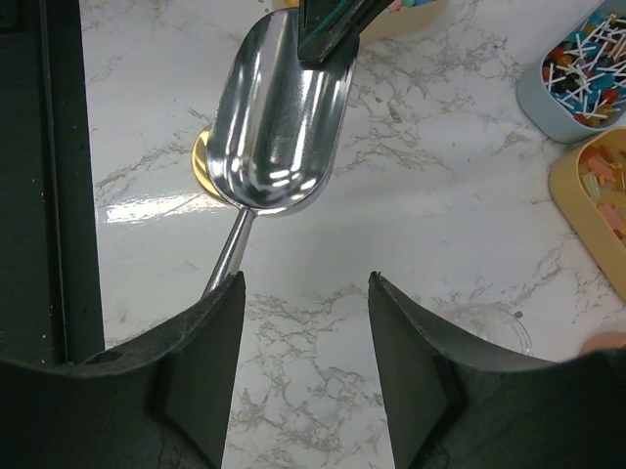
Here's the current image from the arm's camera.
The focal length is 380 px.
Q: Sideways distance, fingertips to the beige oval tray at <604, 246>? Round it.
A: Right: 12 in
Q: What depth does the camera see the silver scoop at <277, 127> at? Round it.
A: 7 in
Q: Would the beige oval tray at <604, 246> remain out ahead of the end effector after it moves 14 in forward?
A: Nope
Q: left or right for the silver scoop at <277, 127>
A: Left
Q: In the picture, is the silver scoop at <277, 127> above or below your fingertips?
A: Above
